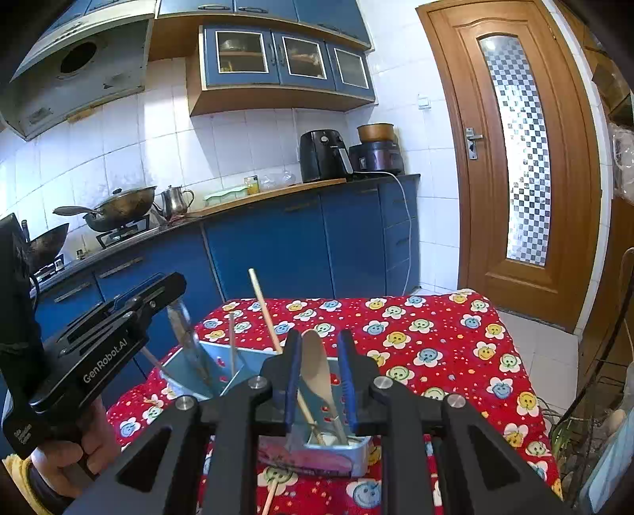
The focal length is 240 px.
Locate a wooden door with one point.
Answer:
(524, 158)

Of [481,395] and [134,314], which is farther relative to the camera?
[481,395]

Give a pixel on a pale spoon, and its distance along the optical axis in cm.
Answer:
(317, 369), 17.4 cm

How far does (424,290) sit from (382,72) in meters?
1.518

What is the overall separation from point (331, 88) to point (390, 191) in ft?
2.203

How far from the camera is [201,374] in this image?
226 millimetres

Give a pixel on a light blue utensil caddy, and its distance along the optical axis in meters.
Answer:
(222, 356), 0.223 meters

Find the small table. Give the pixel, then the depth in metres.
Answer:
(436, 341), 0.311 metres

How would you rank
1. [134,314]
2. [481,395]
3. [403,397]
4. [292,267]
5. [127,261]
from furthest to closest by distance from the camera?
[292,267] > [127,261] > [481,395] > [134,314] > [403,397]

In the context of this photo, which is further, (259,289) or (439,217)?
(439,217)

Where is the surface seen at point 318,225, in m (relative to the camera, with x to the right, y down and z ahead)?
(0.004, -0.198, 0.950)

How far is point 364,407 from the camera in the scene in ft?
0.234

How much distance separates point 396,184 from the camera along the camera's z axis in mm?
1211

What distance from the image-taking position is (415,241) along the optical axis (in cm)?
145.0

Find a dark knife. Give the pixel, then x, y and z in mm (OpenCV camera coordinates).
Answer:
(184, 332), at (-136, 59, 217)

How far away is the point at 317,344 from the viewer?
0.575 ft

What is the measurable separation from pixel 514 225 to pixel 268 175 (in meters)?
1.392

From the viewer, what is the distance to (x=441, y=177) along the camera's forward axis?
120.1 centimetres

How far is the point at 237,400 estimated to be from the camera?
0.068 meters

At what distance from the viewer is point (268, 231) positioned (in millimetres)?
813

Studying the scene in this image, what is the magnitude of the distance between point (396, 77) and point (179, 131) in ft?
4.257

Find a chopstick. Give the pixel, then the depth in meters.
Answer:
(264, 309), 0.208 meters

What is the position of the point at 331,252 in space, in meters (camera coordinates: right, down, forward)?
(0.056, -0.095, 1.019)
